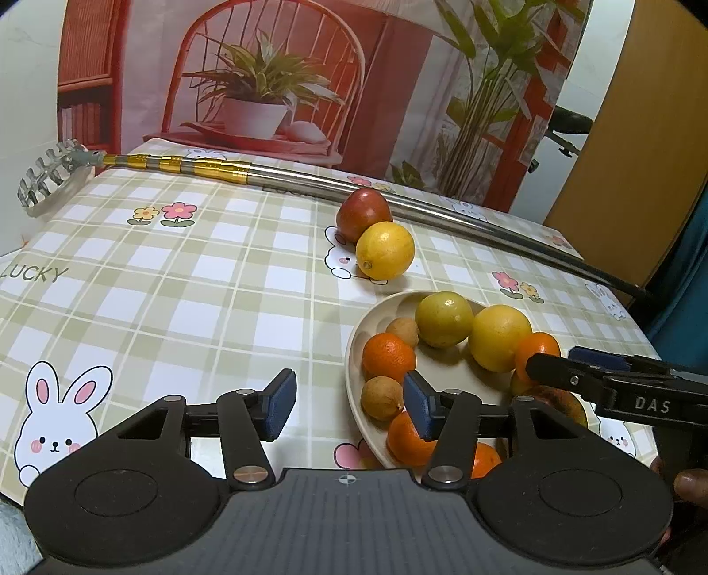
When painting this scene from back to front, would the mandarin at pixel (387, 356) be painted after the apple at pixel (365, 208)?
yes
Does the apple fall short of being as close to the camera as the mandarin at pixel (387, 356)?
yes
